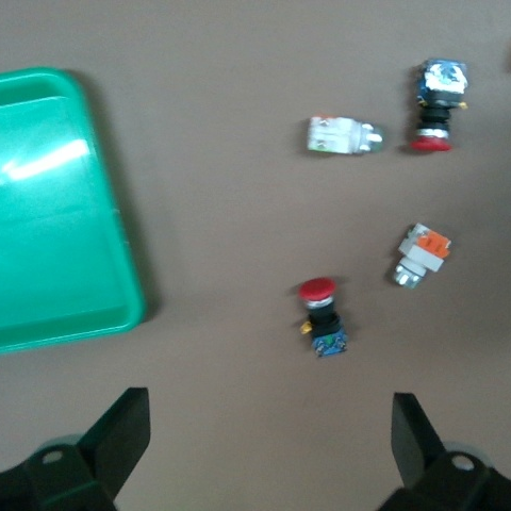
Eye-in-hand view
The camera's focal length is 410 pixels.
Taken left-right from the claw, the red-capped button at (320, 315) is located 1.3 inches right.
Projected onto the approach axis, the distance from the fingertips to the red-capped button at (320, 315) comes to 10.1 inches.
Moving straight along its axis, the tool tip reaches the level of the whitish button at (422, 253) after 9.7 inches.
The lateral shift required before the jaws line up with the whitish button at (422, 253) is 5.2 inches right.
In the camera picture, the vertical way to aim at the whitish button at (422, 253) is up.
